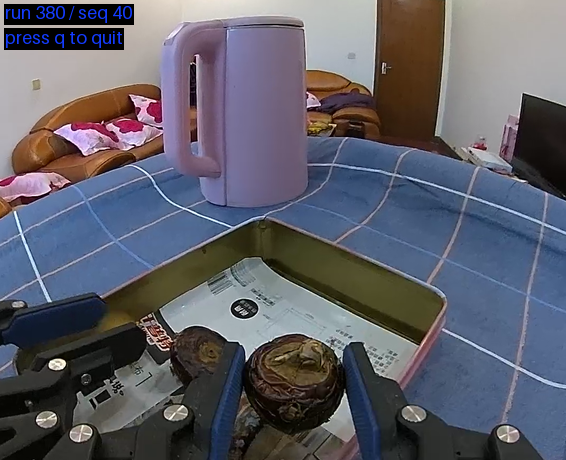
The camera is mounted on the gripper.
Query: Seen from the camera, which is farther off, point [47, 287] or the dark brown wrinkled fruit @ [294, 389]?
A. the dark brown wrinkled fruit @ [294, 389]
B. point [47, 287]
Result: B. point [47, 287]
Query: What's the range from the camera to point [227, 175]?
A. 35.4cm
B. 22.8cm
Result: A. 35.4cm
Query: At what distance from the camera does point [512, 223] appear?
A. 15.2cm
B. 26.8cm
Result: B. 26.8cm
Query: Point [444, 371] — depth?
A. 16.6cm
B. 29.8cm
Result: A. 16.6cm
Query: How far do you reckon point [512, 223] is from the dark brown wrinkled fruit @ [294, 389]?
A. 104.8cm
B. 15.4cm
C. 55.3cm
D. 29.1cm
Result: D. 29.1cm
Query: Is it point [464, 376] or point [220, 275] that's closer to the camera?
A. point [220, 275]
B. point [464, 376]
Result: B. point [464, 376]
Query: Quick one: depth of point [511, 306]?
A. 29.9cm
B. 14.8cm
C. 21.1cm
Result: C. 21.1cm
